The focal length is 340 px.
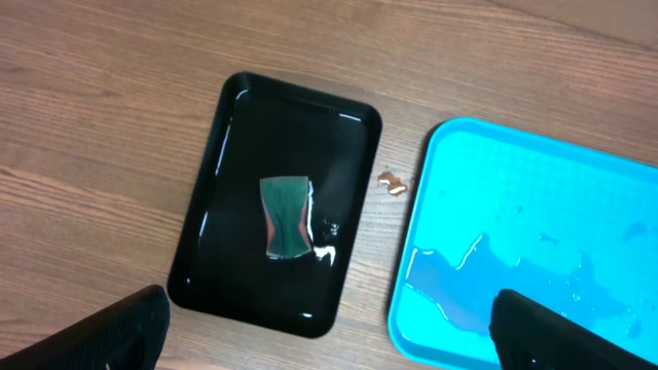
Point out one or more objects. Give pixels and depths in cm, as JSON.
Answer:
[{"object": "small brown crumb", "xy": [391, 184], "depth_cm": 42.3}]

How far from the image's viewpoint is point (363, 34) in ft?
1.425

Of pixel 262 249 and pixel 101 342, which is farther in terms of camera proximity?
pixel 262 249

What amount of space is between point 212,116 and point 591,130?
501 millimetres

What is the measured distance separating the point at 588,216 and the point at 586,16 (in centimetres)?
27.2

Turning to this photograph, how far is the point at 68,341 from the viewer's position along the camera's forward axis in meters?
0.062

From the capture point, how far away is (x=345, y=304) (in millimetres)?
410

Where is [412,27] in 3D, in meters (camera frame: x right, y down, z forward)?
(0.108, -0.210, 0.439)

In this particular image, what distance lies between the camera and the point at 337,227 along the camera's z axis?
16.24 inches

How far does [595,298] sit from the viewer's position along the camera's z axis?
0.428 m

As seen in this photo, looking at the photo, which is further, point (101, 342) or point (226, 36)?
point (226, 36)

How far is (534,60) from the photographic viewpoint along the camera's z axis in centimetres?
44.7

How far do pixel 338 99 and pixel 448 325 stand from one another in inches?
12.35

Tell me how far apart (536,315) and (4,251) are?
0.534 m

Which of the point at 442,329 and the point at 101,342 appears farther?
the point at 442,329

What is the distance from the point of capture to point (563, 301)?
1.395 feet

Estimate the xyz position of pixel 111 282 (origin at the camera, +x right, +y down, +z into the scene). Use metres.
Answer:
(-0.261, 0.114, 0.393)

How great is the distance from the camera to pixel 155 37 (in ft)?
1.365
